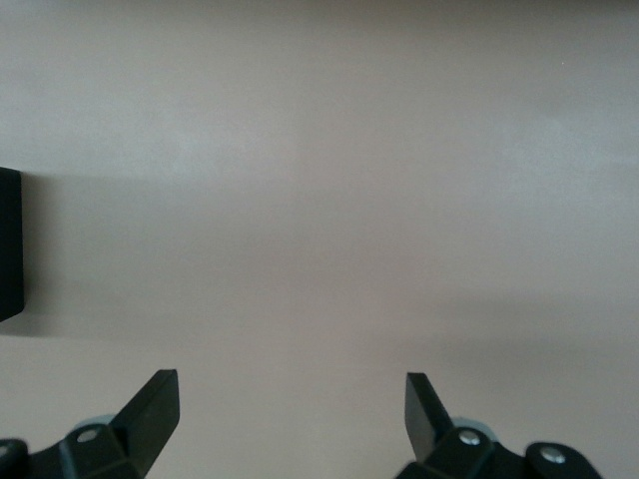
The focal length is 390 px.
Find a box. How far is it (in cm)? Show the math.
Pixel: (9, 245)
Endpoints: (12, 170), (12, 316)
Size in the image = 316 - 170 = 146 px
Physical size ≈ 22.0 cm
Depth = focal length * physical size / size in the image = 390 * 22.0 / 146 = 58.8 cm
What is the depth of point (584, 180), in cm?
54.7
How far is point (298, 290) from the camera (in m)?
0.581
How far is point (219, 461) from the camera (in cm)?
61.5
